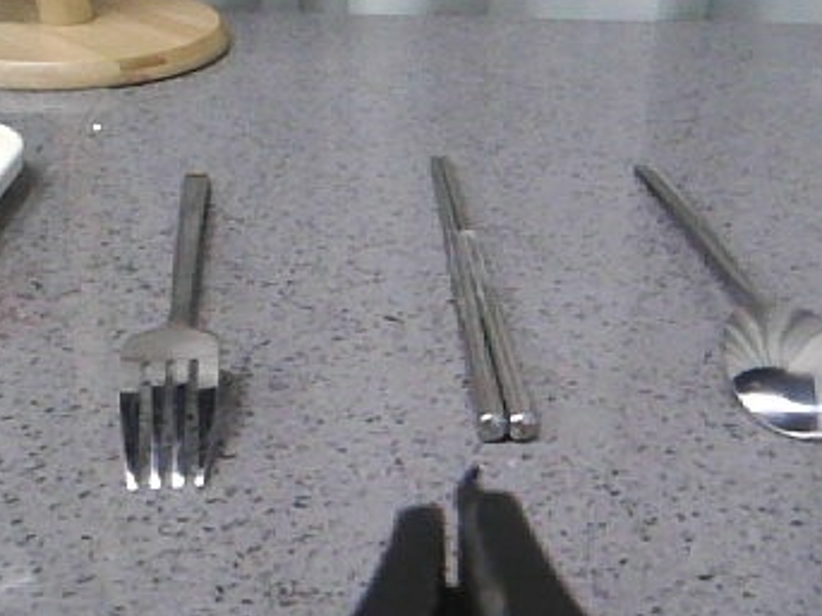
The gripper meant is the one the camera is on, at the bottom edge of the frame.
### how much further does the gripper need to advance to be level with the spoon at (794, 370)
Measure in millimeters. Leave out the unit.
182

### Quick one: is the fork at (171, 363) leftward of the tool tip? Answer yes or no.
Yes

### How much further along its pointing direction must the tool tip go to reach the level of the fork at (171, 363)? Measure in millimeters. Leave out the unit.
167

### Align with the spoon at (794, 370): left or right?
right

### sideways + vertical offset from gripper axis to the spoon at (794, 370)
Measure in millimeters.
89 to the right, then 63 down

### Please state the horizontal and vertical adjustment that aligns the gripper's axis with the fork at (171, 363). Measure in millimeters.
70 to the left, then 55 down

